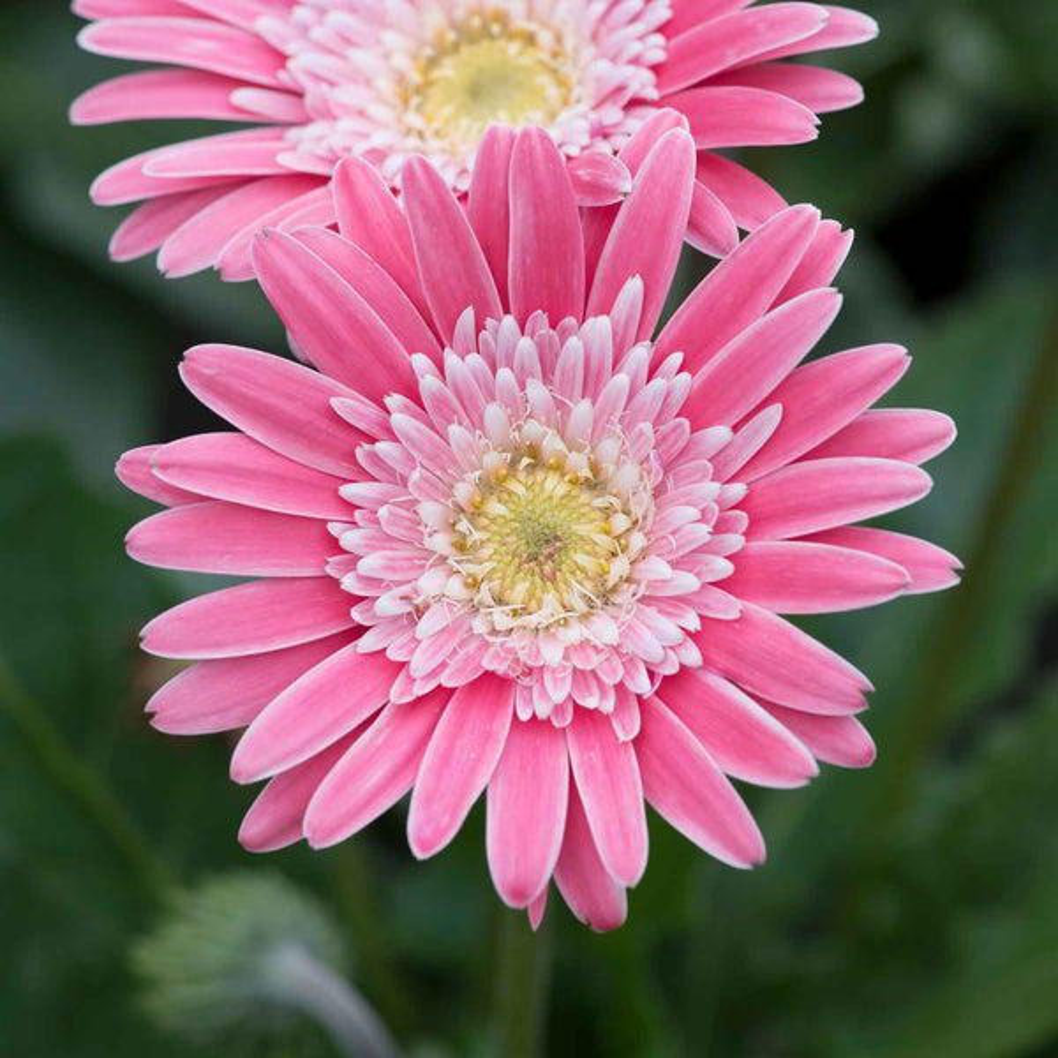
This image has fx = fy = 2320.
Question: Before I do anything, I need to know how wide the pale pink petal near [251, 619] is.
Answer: 0.8 cm

